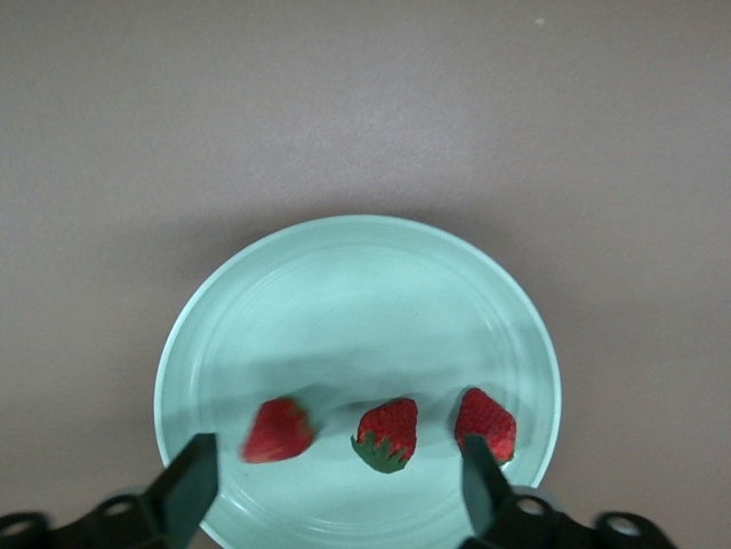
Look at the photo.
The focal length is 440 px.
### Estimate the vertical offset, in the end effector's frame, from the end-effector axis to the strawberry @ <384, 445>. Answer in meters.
down: 0.021 m

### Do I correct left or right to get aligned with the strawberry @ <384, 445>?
right

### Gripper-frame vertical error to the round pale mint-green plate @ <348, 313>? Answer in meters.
up: 0.039 m

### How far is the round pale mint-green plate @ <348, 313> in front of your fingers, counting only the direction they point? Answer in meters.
0.066 m

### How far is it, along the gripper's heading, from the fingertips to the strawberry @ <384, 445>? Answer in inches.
1.8 in

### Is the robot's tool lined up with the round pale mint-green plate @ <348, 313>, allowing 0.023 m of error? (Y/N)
N

